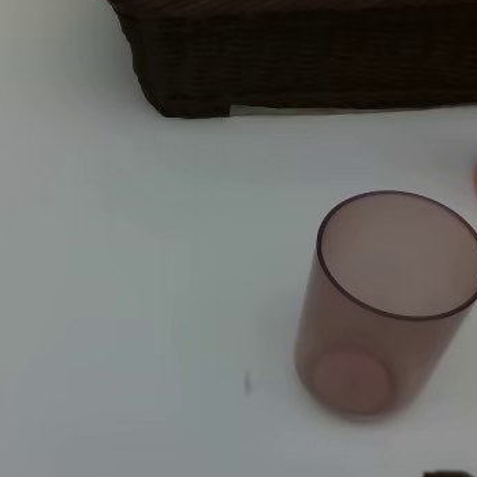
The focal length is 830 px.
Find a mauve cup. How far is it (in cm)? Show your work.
Location: (398, 275)
Endpoints: (315, 396), (436, 202)
Apparent size = sqrt((436 - 315)**2 + (396 - 202)**2) = 229 px
Physical size ~ 10.5 cm
Distance = focal length * physical size / apparent size = 830 * 10.5 / 229 = 38.1 cm
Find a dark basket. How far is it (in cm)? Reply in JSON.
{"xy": [223, 37], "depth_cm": 46.8}
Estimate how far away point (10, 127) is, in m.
0.523
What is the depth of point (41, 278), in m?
0.454
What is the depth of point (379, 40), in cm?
48.0
